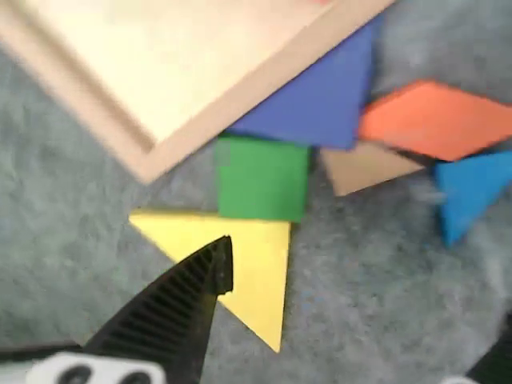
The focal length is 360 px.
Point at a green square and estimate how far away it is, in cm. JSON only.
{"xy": [263, 178], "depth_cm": 14.8}
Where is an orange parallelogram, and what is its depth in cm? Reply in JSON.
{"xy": [436, 120], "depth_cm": 13.8}
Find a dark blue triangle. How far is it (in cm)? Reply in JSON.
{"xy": [320, 99], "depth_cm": 13.2}
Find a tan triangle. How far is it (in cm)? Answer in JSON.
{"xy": [364, 167], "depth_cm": 14.7}
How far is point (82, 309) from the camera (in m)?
0.188
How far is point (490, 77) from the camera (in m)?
0.142
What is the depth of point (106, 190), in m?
0.161
